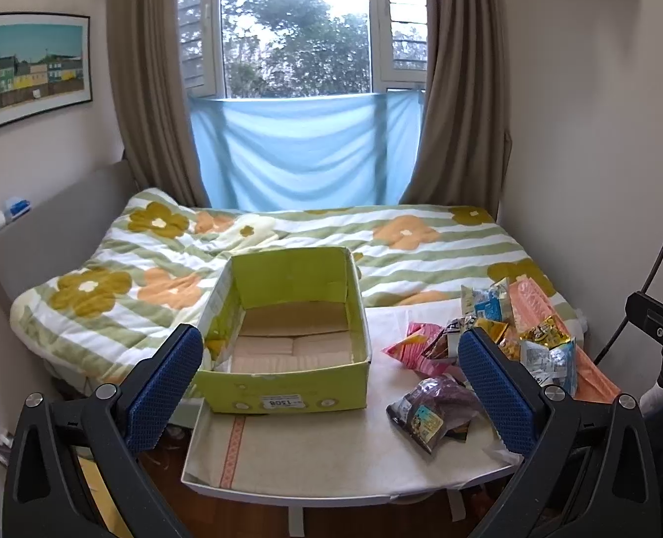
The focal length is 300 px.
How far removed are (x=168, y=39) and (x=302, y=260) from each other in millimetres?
1456

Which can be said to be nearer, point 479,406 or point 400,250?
point 479,406

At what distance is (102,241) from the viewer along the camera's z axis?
1.08 m

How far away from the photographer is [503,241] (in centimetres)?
116.6

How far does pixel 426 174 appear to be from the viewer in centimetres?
151.8

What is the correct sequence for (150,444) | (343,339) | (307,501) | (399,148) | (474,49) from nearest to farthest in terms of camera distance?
1. (150,444)
2. (307,501)
3. (343,339)
4. (474,49)
5. (399,148)

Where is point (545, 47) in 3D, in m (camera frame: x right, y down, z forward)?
(0.943, -0.935, 0.802)

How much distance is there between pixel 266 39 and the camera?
130.4 centimetres

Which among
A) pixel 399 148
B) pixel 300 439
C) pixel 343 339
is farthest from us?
pixel 399 148

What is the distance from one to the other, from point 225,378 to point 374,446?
23.1cm

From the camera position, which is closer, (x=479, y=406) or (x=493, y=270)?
(x=479, y=406)

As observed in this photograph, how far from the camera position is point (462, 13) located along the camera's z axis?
39.57 inches

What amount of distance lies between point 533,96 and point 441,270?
963mm

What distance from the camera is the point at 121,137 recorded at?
1297 mm

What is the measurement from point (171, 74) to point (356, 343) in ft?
5.19

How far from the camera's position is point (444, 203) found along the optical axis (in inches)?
64.06

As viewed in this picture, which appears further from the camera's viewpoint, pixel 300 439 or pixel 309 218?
pixel 309 218

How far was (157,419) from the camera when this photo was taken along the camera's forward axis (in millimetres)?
79

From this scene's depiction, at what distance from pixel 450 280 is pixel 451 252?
0.621ft

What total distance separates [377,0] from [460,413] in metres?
1.86

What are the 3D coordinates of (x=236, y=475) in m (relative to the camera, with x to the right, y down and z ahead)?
(-0.134, 0.298, 0.344)

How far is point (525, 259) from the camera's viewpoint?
103.1 centimetres

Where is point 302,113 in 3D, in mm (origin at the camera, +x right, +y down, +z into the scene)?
(-163, -856, 1520)
